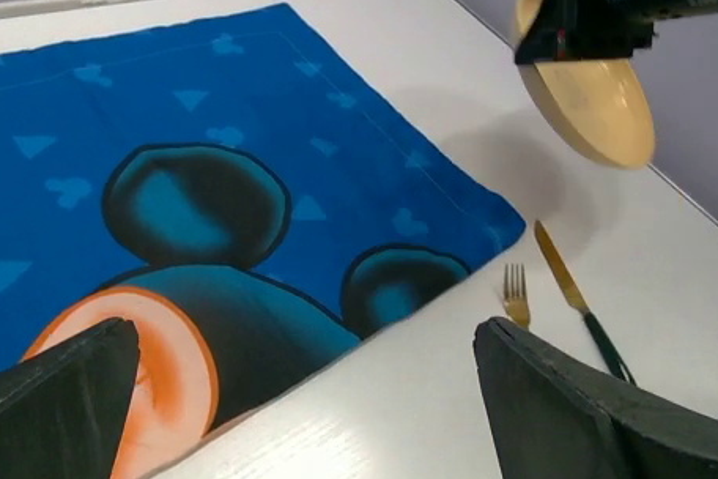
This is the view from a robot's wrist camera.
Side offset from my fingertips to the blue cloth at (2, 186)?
left: 25.1 centimetres

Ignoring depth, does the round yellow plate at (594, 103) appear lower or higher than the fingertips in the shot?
higher

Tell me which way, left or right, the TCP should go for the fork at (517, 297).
right

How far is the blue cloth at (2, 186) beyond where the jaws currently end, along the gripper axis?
approx. 26.4 centimetres

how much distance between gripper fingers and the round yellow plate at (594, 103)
approx. 44.8 centimetres

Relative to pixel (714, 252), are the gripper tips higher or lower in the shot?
lower

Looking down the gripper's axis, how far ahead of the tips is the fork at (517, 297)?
approx. 23.9 centimetres

